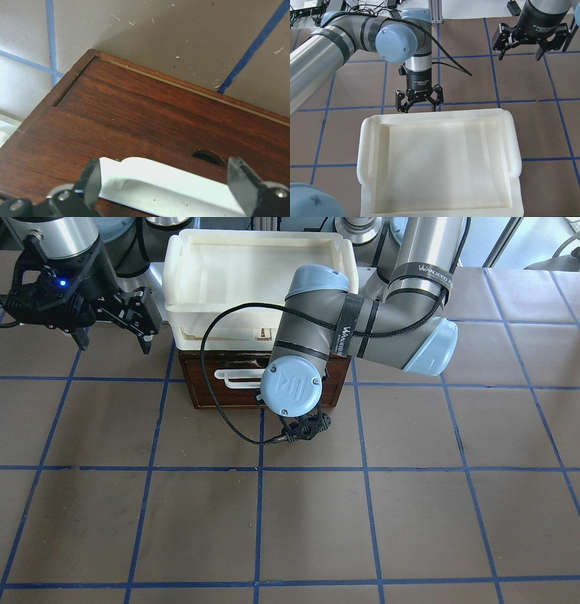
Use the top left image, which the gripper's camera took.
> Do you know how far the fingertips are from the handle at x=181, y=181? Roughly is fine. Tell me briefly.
I estimate 3 cm.
